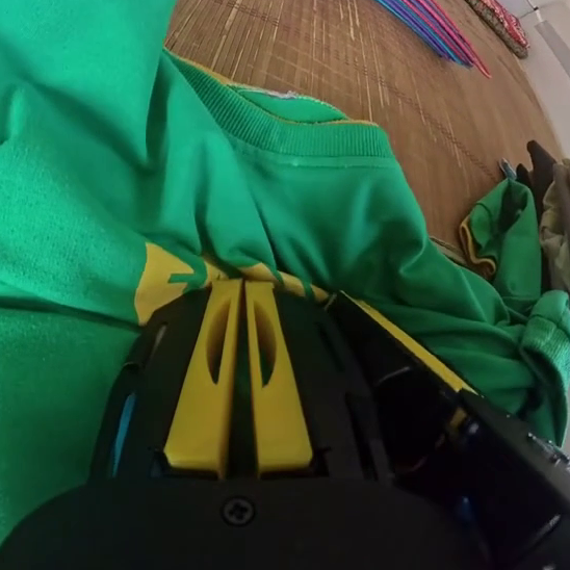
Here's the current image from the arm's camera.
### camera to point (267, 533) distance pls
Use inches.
1.7

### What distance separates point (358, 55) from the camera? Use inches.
12.0

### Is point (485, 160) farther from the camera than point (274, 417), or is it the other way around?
point (485, 160)

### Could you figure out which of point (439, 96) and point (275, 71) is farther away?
point (439, 96)

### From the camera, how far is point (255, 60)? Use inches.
8.8

